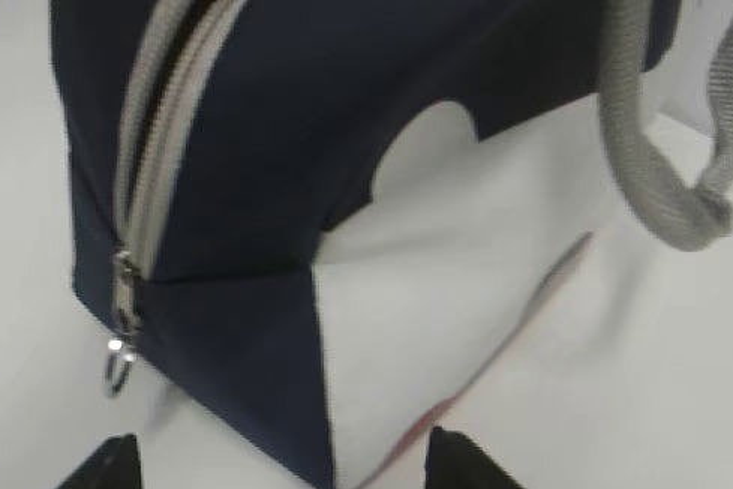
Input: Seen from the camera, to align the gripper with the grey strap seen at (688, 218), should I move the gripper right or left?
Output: right
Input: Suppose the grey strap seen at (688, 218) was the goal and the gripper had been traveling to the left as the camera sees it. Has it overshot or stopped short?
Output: overshot
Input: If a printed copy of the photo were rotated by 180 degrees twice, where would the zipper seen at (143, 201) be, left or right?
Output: left
